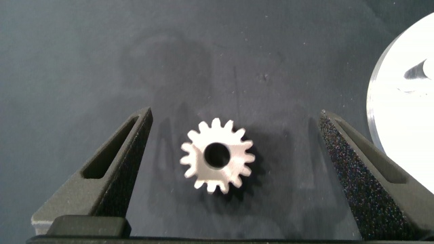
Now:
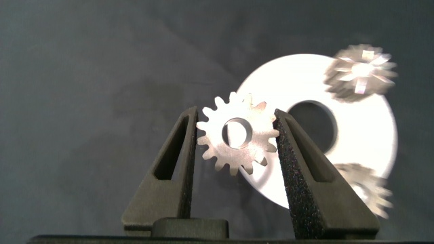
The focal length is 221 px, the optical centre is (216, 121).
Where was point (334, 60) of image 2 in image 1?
out of view
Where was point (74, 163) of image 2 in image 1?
[154, 104]
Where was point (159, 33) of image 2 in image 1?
out of view
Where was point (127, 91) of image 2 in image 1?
[232, 23]
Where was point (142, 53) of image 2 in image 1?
out of view
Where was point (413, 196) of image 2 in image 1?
out of view
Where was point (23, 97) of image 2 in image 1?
[98, 12]
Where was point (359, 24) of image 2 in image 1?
out of view
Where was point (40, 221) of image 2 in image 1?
hidden
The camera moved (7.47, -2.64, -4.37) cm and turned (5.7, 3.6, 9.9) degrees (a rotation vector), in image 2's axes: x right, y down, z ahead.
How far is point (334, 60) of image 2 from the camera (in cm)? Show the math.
Same point in image 1: out of view, so can't triangulate
Depth by eye ≈ 18.0 cm
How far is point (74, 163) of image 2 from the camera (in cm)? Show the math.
Same point in image 1: (154, 104)
Lens distortion: small
Without the rotation = (154, 104) rotated by (-5.7, -3.6, -9.9) degrees = (139, 138)
Disparity in x = 139 − 74 = 65 px
Pixels from centre = 139 − 216 = -77 px
Depth = (focal length × move right − pixels from centre × move ahead) / disparity = (221 × 7.47 − (-77) × (-4.37)) / 65 = (1650.87 − 336.49) / 65 = 1314.38 / 65 = 20.2 cm
